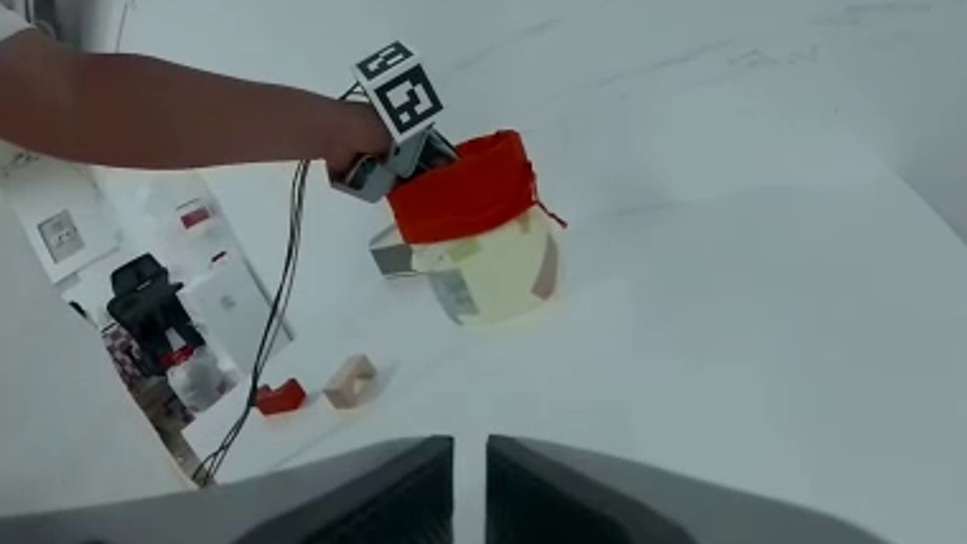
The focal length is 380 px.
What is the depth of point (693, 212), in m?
0.47
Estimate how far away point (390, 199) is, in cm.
44.0
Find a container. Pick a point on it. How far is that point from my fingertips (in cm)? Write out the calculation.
Where the fingertips would meet: at (444, 436), depth ≈ 10.7 cm
Container: at (477, 224), depth ≈ 39.2 cm
Forward = object depth − fingertip depth = 39.2 − 10.7 = 28.5 cm
Right of the fingertips ≈ 1.6 cm
Down from the fingertips ≈ -8.5 cm
Straight-line distance = √(forward² + right² + down²) = √(28.5² + 1.6² + (-8.5)²) = 29.8 cm
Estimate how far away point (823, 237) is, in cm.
30.8
